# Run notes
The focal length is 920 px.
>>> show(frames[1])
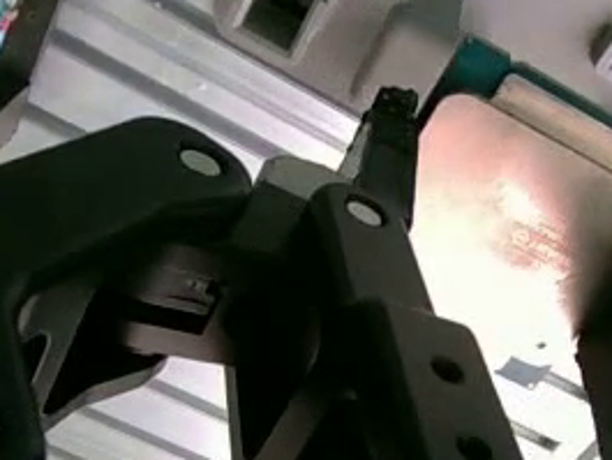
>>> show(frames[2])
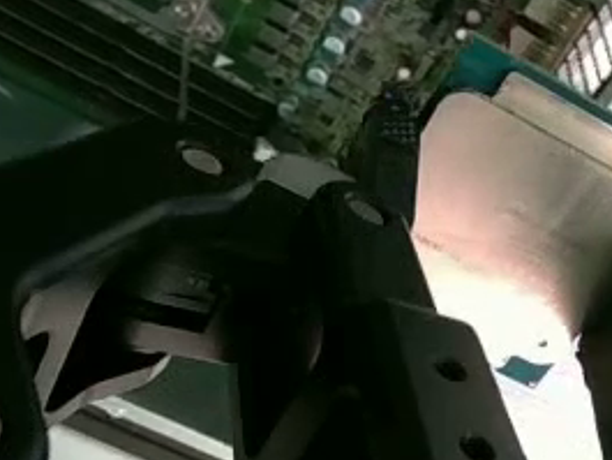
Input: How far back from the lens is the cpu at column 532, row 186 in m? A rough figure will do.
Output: 0.14
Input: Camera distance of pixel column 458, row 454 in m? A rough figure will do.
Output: 0.07
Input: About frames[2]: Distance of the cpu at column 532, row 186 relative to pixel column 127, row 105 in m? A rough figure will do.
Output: 0.29
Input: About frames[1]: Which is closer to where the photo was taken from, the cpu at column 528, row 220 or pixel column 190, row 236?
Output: pixel column 190, row 236
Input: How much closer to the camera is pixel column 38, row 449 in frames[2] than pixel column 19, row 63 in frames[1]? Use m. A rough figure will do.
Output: 0.34
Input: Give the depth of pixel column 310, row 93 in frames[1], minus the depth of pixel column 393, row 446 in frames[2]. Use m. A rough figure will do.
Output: 0.33
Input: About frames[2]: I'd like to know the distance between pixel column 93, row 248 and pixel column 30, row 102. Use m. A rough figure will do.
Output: 0.33
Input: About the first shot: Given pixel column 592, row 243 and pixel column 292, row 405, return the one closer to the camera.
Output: pixel column 292, row 405
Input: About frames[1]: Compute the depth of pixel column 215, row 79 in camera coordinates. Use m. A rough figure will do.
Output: 0.42
